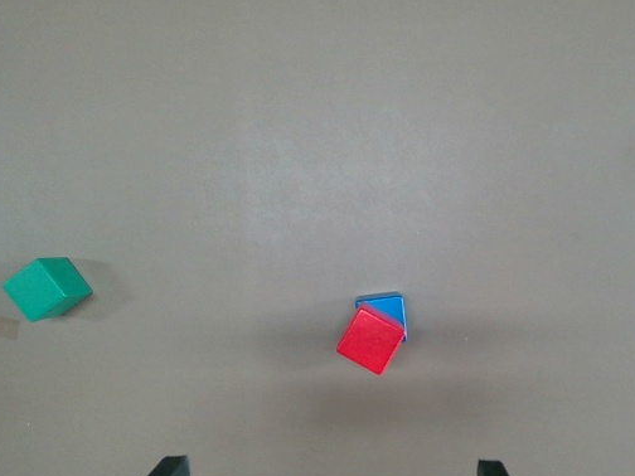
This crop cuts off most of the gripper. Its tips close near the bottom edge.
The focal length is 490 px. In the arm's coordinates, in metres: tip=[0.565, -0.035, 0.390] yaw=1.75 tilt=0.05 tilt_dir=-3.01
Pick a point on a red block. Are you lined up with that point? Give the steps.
Red block: at (372, 341)
Going straight down, the gripper lands at: (354, 333)
Gap right in the image: about 0.017 m
Gap up in the image: about -0.007 m
Image right, in the arm's axes = (cos(yaw), sin(yaw)) = (cos(1.75), sin(1.75)) = (-0.178, 0.984)
Image up, in the arm's axes = (-sin(yaw), cos(yaw)) = (-0.984, -0.178)
Move = gap right * image right + gap up * image up = 0.017 * (-0.178, 0.984) + (-0.007) * (-0.984, -0.178) = (0.004, 0.018) m
Target = tip + move = (0.565, -0.035) + (0.004, 0.018) = (0.569, -0.017) m
Length of the move = sqrt(0.004^2 + 0.018^2) = 0.018 m
Lined up (within 0.02 m)? 0.018 < 0.02, so yes
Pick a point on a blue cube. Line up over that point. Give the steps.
Blue cube: at (387, 306)
Going straight down, the gripper lands at: (354, 333)
Gap right in the image: about 0.033 m
Gap up in the image: about 0.021 m
Image right, in the arm's axes = (cos(yaw), sin(yaw)) = (cos(1.75), sin(1.75)) = (-0.178, 0.984)
Image up, in the arm's axes = (-sin(yaw), cos(yaw)) = (-0.984, -0.178)
Move = gap right * image right + gap up * image up = 0.033 * (-0.178, 0.984) + 0.021 * (-0.984, -0.178) = (-0.027, 0.029) m
Target = tip + move = (0.565, -0.035) + (-0.027, 0.029) = (0.538, -0.006) m
Length of the move = sqrt((-0.027)^2 + 0.029^2) = 0.040 m
Lined up to begin with (within 0.02 m)? 0.040 >= 0.02, so no
